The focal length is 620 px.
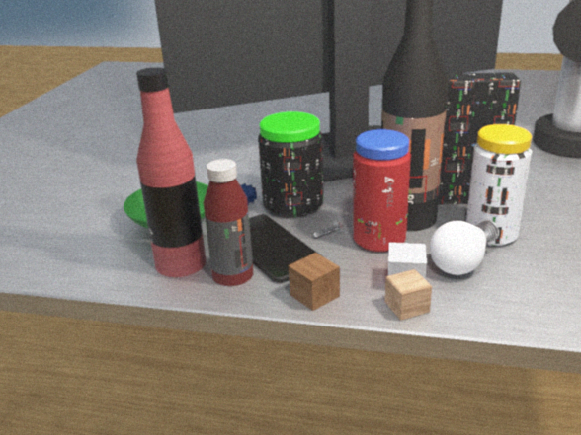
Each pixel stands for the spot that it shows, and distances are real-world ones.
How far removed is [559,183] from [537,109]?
326 millimetres

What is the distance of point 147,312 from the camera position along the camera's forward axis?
66.8 cm

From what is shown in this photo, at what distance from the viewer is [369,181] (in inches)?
27.26

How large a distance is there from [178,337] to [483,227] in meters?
1.457

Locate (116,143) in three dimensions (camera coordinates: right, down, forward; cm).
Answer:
(-30.7, -13.1, 109.0)

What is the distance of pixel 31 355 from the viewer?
193.7 centimetres

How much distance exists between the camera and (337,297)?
2.166ft

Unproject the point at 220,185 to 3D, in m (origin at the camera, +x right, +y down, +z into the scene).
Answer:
(-0.072, -0.033, 0.640)

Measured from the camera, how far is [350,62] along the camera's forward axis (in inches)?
35.40

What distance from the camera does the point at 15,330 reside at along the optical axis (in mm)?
2050

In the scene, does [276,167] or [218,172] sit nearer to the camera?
[218,172]

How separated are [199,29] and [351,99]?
0.245 metres

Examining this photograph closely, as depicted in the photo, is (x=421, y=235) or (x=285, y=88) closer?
(x=421, y=235)

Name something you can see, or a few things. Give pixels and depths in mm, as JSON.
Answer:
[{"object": "bottle", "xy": [418, 105], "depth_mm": 698}, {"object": "block", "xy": [314, 281], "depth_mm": 627}]

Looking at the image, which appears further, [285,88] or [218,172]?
[285,88]

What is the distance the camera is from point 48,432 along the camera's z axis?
1.658 m

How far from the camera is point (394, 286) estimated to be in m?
0.618

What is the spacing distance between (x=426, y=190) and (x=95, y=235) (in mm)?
427
